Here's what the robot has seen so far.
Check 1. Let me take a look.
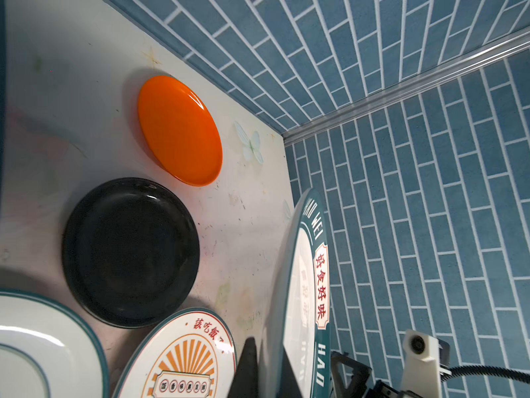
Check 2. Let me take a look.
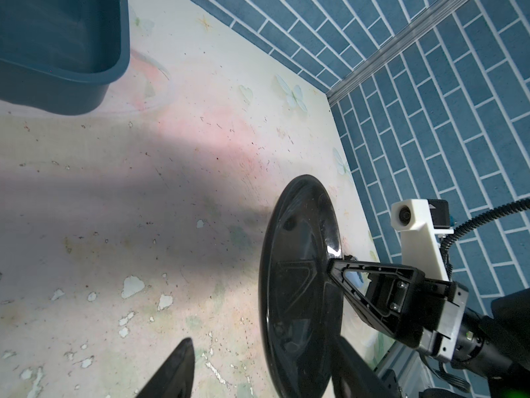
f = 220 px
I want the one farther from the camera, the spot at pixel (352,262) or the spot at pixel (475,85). spot at pixel (475,85)
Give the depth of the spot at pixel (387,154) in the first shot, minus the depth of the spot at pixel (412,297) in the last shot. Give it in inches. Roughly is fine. 18
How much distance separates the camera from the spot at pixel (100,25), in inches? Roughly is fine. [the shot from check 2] 11
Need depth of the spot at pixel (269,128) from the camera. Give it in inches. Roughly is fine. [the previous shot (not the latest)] 26
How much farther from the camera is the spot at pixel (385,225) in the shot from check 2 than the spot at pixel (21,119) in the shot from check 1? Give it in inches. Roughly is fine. 20
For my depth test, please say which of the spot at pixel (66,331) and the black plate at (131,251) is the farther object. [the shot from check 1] black plate at (131,251)
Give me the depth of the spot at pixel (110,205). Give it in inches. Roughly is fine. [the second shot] 9
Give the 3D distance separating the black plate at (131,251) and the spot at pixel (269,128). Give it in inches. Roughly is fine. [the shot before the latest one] 20
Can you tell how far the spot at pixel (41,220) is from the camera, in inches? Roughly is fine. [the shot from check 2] 7
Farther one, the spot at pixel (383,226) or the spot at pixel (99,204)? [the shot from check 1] spot at pixel (383,226)
